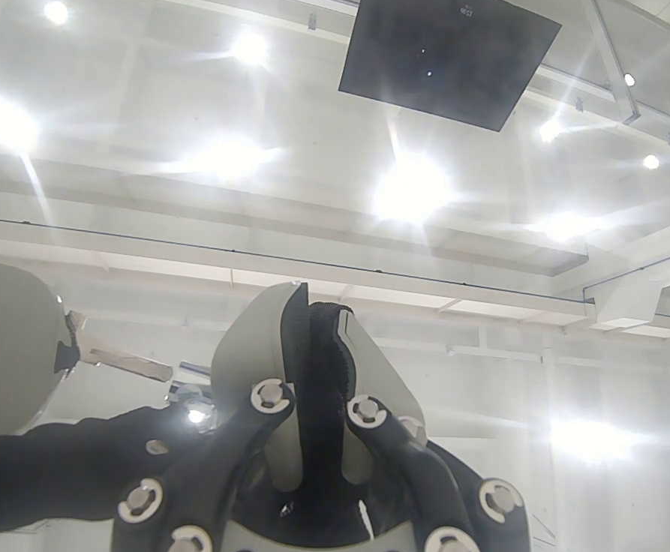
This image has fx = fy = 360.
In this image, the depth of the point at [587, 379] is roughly 4.93 metres.
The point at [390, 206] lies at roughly 5.11 metres from the camera.
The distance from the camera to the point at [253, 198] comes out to 4.94 metres.
